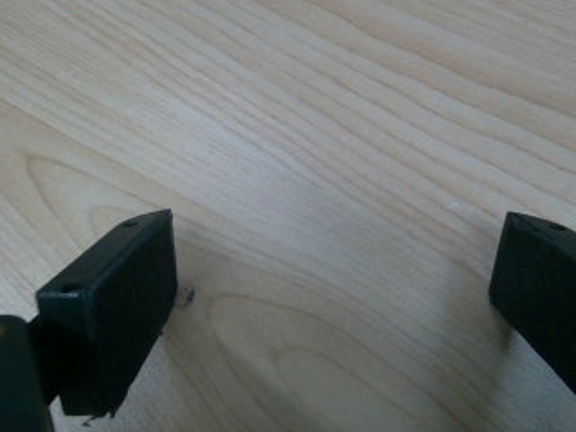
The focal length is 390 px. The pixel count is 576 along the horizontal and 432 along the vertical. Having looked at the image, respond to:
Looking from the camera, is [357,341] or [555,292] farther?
[357,341]

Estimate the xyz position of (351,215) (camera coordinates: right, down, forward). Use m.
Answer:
(0.018, 0.000, 0.110)

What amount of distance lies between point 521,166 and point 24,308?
14.4 cm

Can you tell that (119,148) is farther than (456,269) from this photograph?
Yes

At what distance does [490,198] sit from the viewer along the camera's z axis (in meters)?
0.11

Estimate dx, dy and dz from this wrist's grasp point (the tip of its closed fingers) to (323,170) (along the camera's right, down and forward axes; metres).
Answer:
(0.000, -0.020, 0.005)

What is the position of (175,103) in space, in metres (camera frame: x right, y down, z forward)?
(-0.038, -0.038, 0.131)

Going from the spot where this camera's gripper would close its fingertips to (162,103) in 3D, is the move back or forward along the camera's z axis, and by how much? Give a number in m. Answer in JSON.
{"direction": "forward", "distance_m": 0.019}

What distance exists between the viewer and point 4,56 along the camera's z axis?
144 mm

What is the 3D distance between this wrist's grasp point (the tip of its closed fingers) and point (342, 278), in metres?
0.01

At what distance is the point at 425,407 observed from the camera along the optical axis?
0.09 m

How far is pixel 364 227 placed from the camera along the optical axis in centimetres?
10.8

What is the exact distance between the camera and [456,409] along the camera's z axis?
0.284 ft

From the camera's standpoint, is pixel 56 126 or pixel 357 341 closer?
pixel 357 341

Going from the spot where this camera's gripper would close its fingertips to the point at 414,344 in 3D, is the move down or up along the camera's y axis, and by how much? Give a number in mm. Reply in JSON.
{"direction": "down", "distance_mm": 24}

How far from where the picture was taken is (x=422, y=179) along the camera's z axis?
0.378ft

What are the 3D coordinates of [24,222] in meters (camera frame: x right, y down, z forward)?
(-0.075, 0.002, 0.112)

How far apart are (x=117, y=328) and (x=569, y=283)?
7.7 centimetres

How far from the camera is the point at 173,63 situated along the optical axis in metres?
0.14

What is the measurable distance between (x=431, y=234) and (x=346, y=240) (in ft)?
0.08

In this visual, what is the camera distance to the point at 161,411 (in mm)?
88

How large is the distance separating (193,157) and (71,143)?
0.04 m

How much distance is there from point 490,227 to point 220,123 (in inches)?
3.42

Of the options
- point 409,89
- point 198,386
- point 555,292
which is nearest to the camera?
point 555,292

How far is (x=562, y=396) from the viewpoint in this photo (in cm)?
8.7

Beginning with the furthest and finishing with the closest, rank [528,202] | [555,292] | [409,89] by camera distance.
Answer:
[409,89], [528,202], [555,292]

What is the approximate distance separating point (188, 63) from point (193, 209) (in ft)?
0.20
